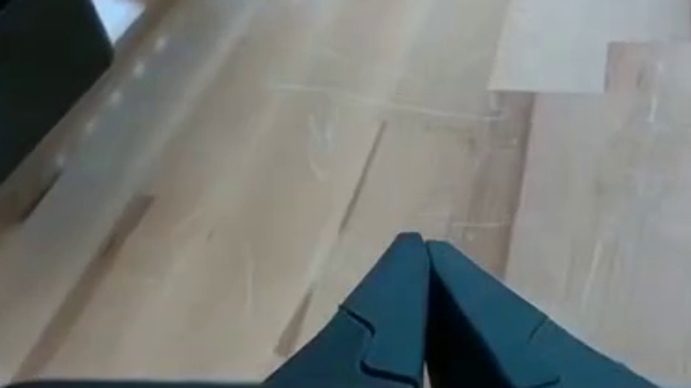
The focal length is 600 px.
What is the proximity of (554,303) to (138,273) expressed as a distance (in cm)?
14.4

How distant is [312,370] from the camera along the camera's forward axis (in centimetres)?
6.2

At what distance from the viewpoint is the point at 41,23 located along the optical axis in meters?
0.180

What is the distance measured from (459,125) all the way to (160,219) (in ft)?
0.398

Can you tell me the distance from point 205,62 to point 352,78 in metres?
0.083

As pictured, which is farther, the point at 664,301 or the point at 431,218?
the point at 431,218

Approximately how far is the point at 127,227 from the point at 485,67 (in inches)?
6.20

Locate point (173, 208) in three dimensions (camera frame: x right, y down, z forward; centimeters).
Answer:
(-6.7, 0.6, 23.9)

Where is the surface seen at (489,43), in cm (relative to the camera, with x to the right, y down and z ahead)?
(6.2, -6.5, 25.4)

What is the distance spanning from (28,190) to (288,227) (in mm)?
131

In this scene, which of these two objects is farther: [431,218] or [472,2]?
[472,2]

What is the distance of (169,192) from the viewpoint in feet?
0.805

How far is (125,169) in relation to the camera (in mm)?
261

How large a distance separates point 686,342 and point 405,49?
16.3 cm

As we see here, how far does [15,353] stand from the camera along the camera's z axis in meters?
0.213

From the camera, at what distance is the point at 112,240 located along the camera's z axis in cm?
23.7

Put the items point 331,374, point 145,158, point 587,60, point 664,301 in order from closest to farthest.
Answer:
1. point 331,374
2. point 664,301
3. point 587,60
4. point 145,158

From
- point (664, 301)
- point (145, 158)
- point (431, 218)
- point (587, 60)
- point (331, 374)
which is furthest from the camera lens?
point (145, 158)

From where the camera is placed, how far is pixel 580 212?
0.191m

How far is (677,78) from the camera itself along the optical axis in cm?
21.5

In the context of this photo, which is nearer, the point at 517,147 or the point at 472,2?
the point at 517,147

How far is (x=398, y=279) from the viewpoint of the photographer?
8.5 centimetres

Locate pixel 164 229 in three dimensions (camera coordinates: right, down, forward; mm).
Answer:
(-69, 13, 233)
